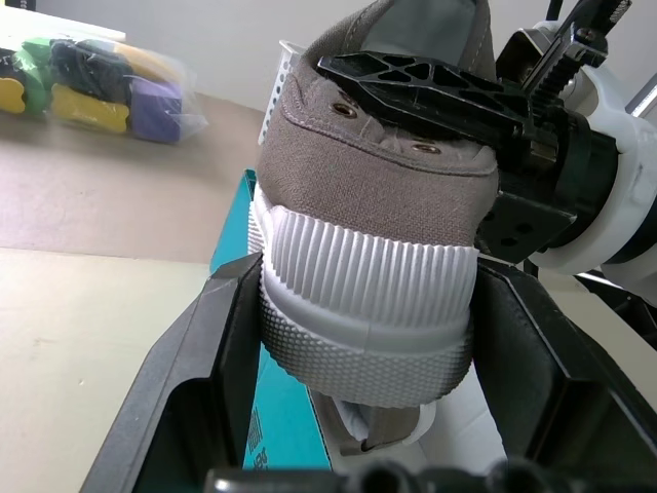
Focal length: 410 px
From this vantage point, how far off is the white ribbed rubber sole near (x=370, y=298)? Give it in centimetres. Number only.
7.4
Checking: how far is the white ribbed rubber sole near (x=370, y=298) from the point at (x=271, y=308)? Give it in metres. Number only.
0.020
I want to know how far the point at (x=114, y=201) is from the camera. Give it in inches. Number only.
13.5
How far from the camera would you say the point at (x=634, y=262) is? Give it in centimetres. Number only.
14.7
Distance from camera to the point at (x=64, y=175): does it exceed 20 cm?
yes
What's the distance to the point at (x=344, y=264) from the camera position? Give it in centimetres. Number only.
7.5
